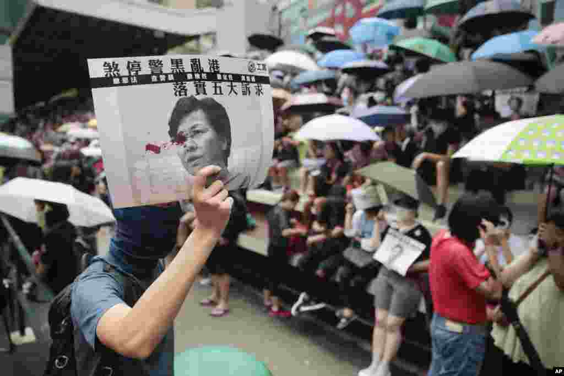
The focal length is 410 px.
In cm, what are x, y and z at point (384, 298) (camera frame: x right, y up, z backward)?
(99, -106, -391)

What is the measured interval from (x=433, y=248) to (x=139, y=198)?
2.38 m

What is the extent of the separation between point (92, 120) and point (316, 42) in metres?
8.63

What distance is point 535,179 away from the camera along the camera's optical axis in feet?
17.0

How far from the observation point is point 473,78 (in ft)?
14.2

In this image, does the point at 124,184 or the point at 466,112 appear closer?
the point at 124,184

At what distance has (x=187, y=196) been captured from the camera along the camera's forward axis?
3.69ft

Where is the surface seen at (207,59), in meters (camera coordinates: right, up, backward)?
(-0.21, 0.36, -1.12)

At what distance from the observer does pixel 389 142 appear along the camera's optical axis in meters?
5.77

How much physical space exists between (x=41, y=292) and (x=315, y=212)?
4.27 m

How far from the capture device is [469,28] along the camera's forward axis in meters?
5.75

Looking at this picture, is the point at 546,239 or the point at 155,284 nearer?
the point at 155,284

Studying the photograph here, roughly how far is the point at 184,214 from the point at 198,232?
18.9 ft

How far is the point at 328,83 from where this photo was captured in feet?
28.5

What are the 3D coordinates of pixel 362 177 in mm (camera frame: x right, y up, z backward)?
(1030, 135, -5215)

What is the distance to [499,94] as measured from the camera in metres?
6.18

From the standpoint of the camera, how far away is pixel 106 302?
3.82ft

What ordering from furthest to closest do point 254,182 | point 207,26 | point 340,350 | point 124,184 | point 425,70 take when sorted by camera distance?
point 207,26
point 425,70
point 340,350
point 254,182
point 124,184

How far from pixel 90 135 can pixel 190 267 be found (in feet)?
39.6

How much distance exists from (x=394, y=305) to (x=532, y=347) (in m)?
1.43

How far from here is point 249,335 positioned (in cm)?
508

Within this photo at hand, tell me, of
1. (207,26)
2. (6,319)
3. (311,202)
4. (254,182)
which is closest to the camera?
(254,182)

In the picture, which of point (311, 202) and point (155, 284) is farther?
point (311, 202)
